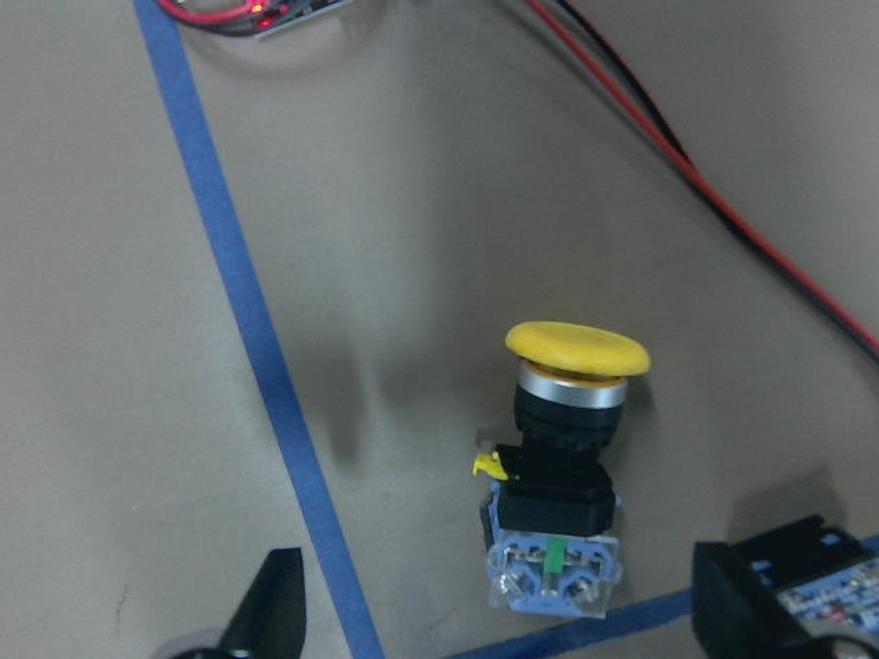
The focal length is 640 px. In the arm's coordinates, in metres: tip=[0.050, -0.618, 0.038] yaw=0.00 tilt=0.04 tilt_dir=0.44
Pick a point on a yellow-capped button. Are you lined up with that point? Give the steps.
Yellow-capped button: at (566, 346)
Going straight down, the gripper lands at: (485, 529)
Offset right in the picture ≈ 0.021 m
Offset up in the picture ≈ 0.052 m
Picture right, in the arm's axes = (cos(yaw), sin(yaw)) = (cos(0.00), sin(0.00)) = (1.000, 0.000)
Picture up, in the arm's axes = (-sin(yaw), cos(yaw)) = (0.000, 1.000)
Move = offset right * picture right + offset up * picture up = 0.021 * (1.000, 0.000) + 0.052 * (0.000, 1.000) = (0.021, 0.052) m
Target = tip + move = (0.050, -0.618) + (0.021, 0.052) = (0.071, -0.566) m
Distance to move = sqrt(0.021^2 + 0.052^2) = 0.056 m
Lined up (within 0.02 m)? 0.056 >= 0.02, so no
